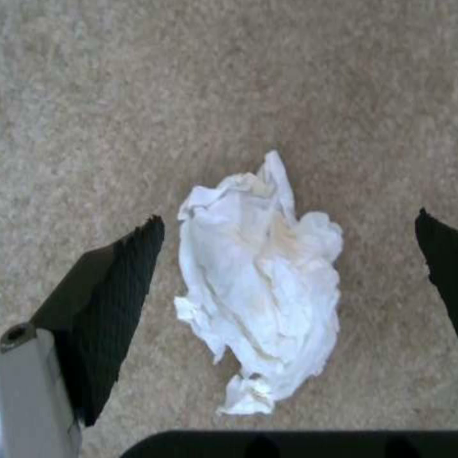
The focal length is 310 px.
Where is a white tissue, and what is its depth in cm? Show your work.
Position in the image: (260, 274)
Edges: (184, 279), (337, 286)
Apparent size = √((337 − 184)² + (286 − 279)²) = 153 px
Actual size ≈ 6.3 cm
Distance = focal length × actual size / apparent size = 310 × 6.3 / 153 = 12.8 cm
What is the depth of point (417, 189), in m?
0.133
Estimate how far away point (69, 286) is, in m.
0.081
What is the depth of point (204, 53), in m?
0.131
